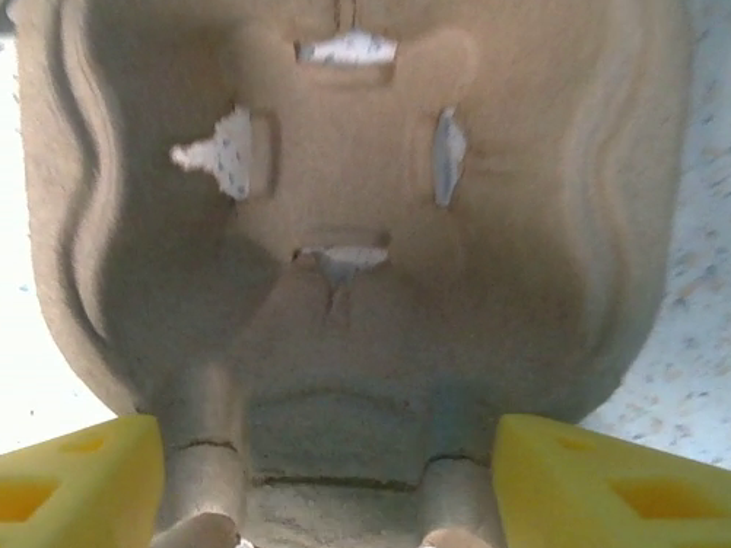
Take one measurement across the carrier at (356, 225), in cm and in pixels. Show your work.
Real span ≈ 10.2 cm
Endpoints: (31, 225), (670, 225)
Span in the image = 670 − 31 = 639 px
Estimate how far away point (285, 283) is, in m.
0.13
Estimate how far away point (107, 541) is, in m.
0.07
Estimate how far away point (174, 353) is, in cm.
10.3
